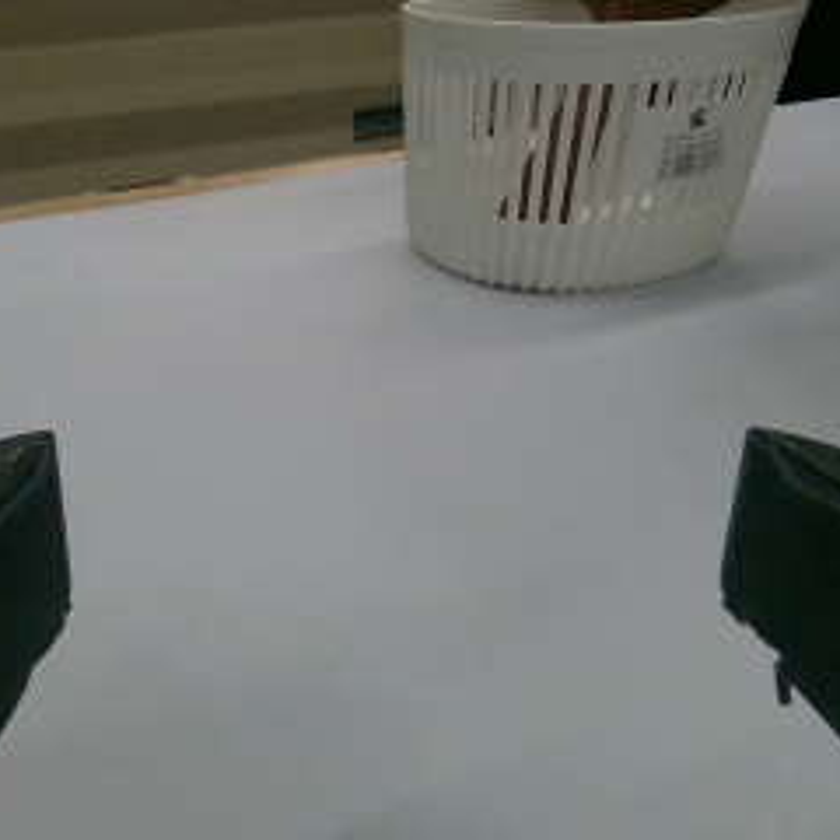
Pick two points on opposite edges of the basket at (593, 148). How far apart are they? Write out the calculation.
Physical size ≈ 14.0 cm
Edge pixels: (404, 145), (761, 145)
Apparent size = 761 - 404 = 357 px
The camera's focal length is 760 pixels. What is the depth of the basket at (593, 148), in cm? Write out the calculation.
Depth = focal length · physical size / apparent size = 760 · 14.0 / 357 = 29.8 cm
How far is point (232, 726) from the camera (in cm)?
15.3
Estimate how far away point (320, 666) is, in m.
0.165
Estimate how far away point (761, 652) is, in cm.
16.3
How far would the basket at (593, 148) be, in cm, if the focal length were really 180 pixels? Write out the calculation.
Depth = focal length · physical size / apparent size = 180 · 14.0 / 357 = 7.1 cm
